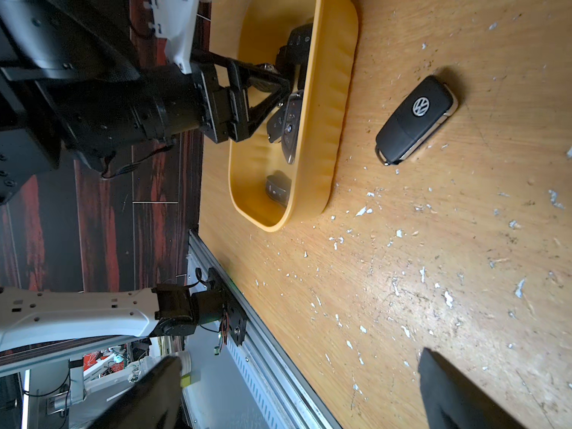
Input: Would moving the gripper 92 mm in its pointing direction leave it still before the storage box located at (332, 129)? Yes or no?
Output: Yes
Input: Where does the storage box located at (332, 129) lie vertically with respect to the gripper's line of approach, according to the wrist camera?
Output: About 52 mm up.
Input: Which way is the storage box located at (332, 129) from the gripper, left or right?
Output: Confirmed: right.
